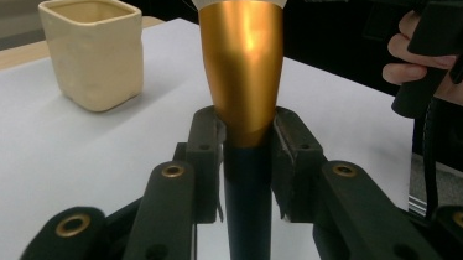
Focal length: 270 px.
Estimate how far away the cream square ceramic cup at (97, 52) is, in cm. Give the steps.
Actual size ~ 9.7 cm
Edges: (50, 58), (141, 47)
Apparent size = sqrt((141 - 50)**2 + (58 - 47)**2) = 92 px
Distance from the camera = focal length * actual size / apparent size = 270 * 9.7 / 92 = 28.5 cm
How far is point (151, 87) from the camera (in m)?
0.38
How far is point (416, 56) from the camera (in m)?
0.19
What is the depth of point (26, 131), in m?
0.28
